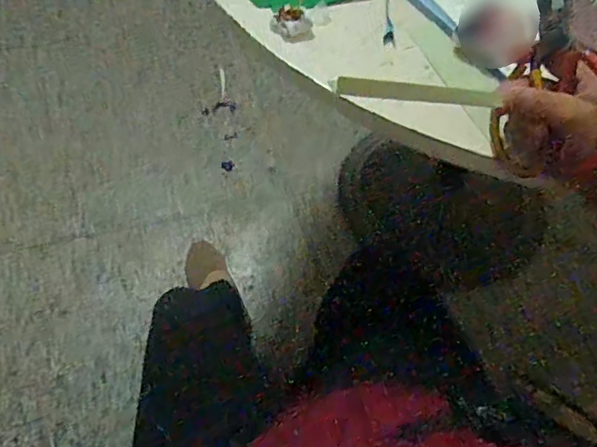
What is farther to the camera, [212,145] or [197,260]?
[212,145]

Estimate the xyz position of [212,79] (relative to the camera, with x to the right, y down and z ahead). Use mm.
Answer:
(-241, -408, 1450)

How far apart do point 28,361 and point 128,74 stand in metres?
0.791

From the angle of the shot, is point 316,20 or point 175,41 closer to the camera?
point 316,20

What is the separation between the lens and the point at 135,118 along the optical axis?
143.6 centimetres

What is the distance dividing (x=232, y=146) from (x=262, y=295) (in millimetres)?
429

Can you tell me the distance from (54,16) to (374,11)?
1.156m

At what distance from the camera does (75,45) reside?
1404mm

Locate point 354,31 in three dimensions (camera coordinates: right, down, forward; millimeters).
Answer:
(61, -208, 542)

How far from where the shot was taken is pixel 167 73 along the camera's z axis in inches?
57.21

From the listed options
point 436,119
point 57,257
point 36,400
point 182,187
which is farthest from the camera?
point 182,187

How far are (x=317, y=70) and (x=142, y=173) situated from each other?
0.936m

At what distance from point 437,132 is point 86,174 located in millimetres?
1076

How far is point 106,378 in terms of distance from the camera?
1.068 m

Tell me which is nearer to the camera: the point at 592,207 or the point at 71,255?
the point at 592,207

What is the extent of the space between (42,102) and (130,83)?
0.231m

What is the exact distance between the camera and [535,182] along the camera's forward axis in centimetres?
43.1

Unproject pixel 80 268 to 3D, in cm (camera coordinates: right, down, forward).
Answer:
(-48.0, 9.7, 118.0)

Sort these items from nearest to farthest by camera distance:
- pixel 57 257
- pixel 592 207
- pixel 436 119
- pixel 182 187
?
pixel 592 207 → pixel 436 119 → pixel 57 257 → pixel 182 187

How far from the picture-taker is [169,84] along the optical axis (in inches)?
57.11

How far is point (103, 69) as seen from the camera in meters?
1.435

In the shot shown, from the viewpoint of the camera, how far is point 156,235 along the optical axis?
1248 millimetres

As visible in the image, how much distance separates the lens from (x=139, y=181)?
134.2 cm
